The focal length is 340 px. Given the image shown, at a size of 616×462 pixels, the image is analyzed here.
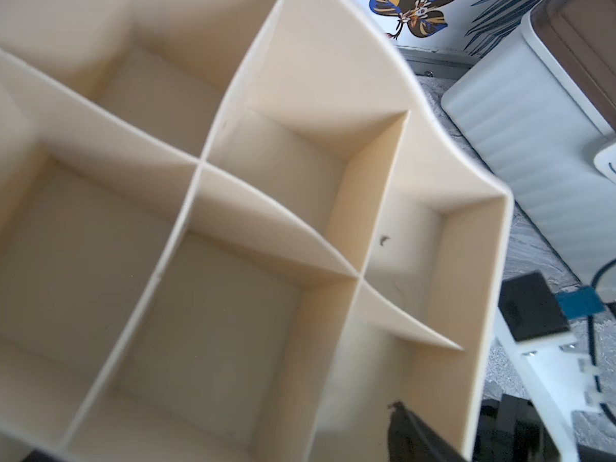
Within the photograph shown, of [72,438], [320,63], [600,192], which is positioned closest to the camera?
[72,438]

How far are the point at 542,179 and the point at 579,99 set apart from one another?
0.100 meters

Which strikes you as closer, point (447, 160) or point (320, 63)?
point (320, 63)

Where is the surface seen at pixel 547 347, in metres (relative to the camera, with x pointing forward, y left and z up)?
(0.225, -0.133, -0.063)

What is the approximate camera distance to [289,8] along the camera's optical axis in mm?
111

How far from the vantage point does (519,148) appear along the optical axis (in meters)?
0.462

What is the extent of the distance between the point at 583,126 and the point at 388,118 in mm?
358

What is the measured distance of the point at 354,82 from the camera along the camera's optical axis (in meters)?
0.133

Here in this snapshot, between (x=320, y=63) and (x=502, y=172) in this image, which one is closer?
(x=320, y=63)

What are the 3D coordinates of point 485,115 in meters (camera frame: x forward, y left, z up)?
(0.466, -0.206, 0.130)

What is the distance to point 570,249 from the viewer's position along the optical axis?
19.87 inches

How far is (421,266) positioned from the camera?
7.53 inches

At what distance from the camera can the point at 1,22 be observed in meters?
0.076

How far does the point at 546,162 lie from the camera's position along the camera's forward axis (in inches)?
17.80

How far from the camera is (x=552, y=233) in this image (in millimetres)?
506

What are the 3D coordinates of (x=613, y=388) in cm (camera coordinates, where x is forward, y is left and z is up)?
(50.6, -37.1, -18.5)

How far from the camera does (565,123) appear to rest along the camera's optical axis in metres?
0.414

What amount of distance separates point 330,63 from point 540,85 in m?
0.370

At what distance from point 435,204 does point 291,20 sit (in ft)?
0.389

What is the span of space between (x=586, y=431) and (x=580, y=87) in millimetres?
367

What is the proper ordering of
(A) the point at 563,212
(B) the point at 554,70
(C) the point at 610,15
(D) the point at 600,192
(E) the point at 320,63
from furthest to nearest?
(A) the point at 563,212 → (D) the point at 600,192 → (B) the point at 554,70 → (C) the point at 610,15 → (E) the point at 320,63

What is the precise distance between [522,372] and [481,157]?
1.129 ft

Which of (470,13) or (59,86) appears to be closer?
(59,86)
